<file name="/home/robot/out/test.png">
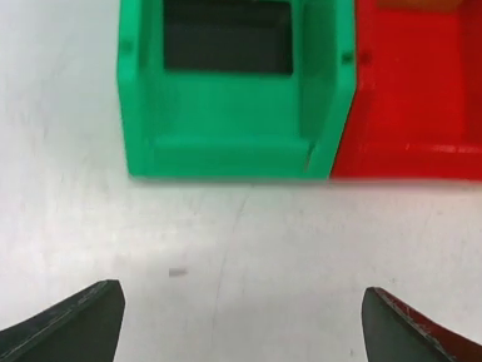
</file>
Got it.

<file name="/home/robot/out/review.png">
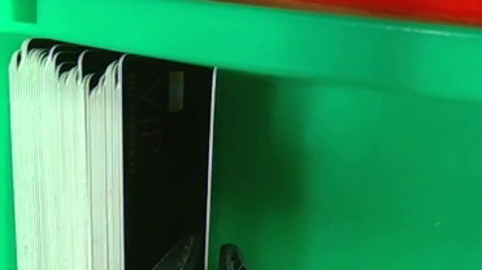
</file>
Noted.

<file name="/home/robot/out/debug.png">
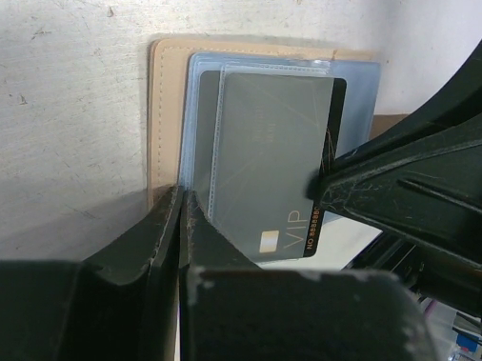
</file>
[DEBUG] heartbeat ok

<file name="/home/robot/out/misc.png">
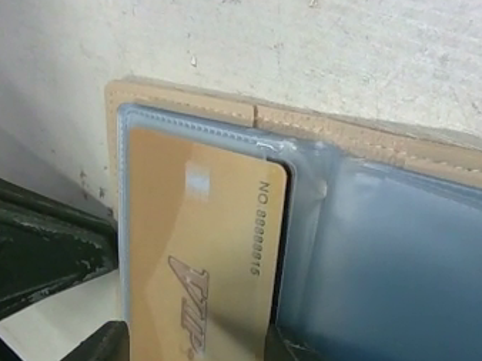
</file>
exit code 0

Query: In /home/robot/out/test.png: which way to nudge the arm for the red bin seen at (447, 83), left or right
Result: It's right for the red bin seen at (447, 83).
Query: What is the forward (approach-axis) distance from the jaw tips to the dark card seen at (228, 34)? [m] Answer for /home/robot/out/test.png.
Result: The dark card seen at (228, 34) is 0.227 m ahead.
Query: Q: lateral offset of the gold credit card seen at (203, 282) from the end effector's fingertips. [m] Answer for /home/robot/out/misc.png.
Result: That's 0.002 m right.
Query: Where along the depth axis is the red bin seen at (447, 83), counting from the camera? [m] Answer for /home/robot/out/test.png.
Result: Estimated at 0.348 m.
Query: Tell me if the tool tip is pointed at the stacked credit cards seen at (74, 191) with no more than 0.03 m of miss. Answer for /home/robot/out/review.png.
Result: no
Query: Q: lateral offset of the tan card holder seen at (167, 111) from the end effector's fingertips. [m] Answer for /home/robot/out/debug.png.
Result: About 0.005 m left, I think.
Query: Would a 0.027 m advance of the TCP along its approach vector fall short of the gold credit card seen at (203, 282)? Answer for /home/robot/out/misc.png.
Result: no
